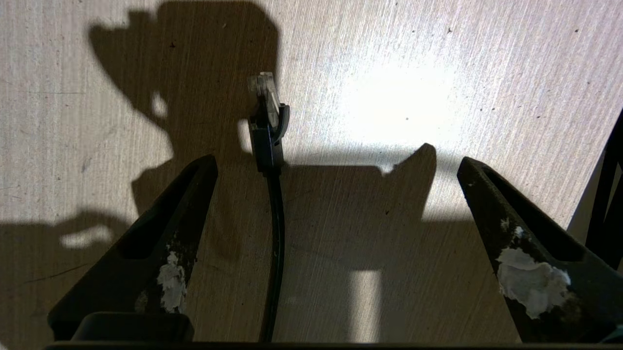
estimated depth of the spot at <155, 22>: 126 mm
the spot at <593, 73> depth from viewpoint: 138 mm
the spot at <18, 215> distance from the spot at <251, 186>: 113 mm
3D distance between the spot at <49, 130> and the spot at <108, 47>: 47 mm
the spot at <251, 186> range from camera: 149 mm
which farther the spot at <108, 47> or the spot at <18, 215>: the spot at <18, 215>
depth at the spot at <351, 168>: 147 mm
